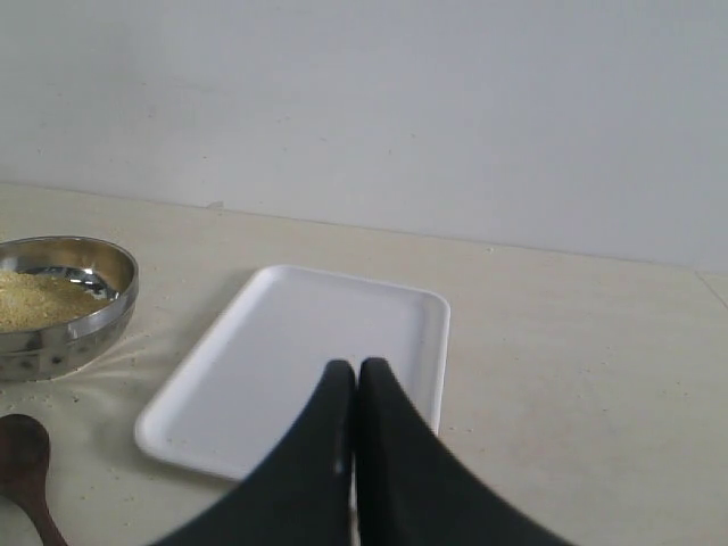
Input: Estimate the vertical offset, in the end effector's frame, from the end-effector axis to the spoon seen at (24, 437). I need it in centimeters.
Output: The up/down move of the end effector in its own frame that lines it up with the spoon seen at (24, 437) is 16.0 centimeters down.
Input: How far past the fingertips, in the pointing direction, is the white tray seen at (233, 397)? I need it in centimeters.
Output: Roughly 25.0 centimeters.
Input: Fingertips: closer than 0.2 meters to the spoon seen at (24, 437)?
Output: no
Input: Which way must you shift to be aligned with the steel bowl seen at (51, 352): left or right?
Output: Left, no doubt.
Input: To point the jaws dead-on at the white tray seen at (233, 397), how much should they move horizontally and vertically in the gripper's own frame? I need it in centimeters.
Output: The alignment correction needed for the white tray seen at (233, 397) in gripper coordinates is 9.1 centimeters to the left and 17.5 centimeters down.
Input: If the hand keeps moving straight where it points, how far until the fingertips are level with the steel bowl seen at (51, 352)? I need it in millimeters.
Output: Looks like 230 millimeters.
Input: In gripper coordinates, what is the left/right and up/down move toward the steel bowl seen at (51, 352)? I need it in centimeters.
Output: Go 20.3 centimeters to the left and 12.4 centimeters down.
